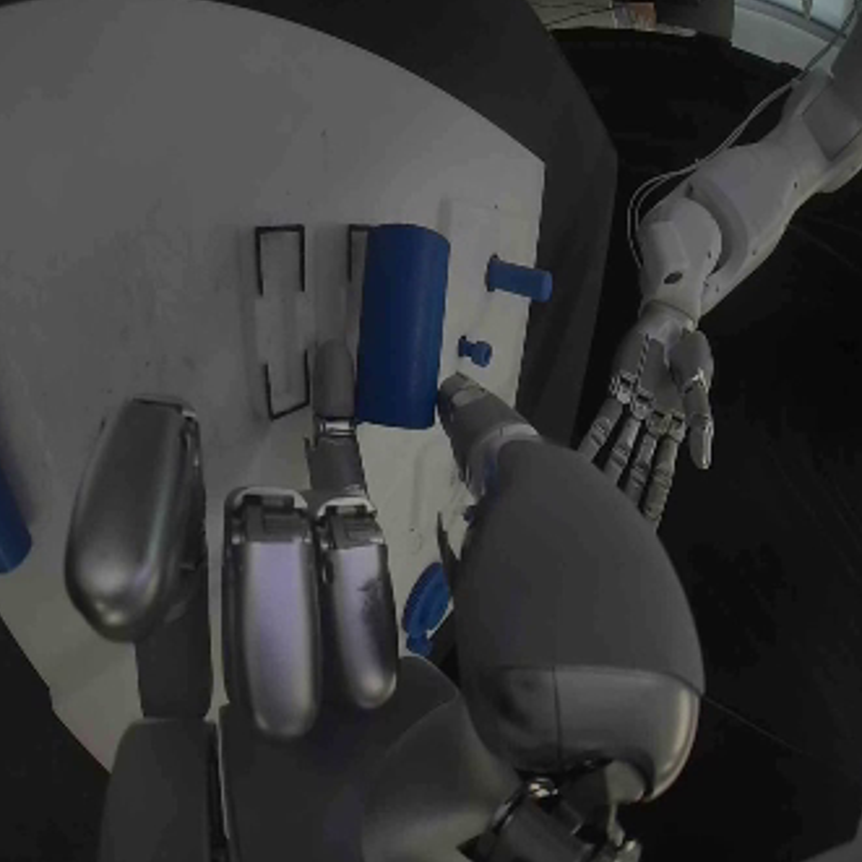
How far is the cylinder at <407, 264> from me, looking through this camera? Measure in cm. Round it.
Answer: 11 centimetres from the camera.
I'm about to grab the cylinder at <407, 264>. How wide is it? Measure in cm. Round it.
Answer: That'd be about 3 centimetres.
